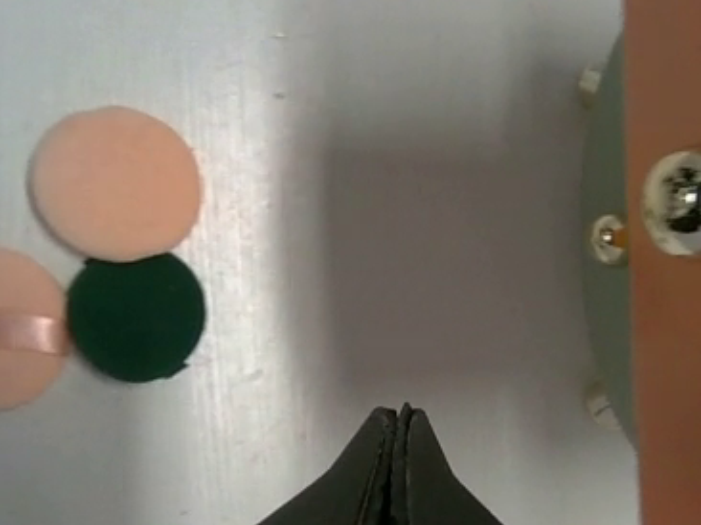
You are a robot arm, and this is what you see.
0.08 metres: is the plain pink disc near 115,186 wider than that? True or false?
false
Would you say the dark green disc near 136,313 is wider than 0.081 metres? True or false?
false
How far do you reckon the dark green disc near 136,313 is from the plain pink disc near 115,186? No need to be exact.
approx. 0.05 metres
